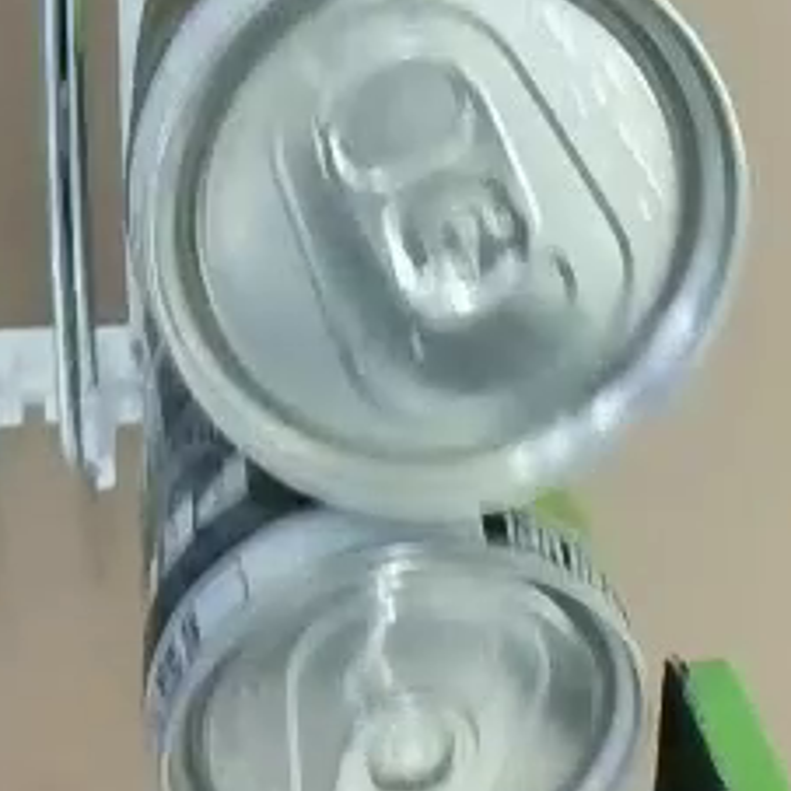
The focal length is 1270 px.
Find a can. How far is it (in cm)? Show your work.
Location: (439, 166)
Endpoints: (132, 134), (738, 244)
Size in pixels = √((738 - 132)² + (244 - 134)²) = 616 px
True size ≈ 5.6 cm
Depth = focal length × true size / size in pixels = 1270 × 5.6 / 616 = 11.5 cm
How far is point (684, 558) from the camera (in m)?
0.307
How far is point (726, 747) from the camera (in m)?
0.128
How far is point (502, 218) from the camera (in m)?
0.109
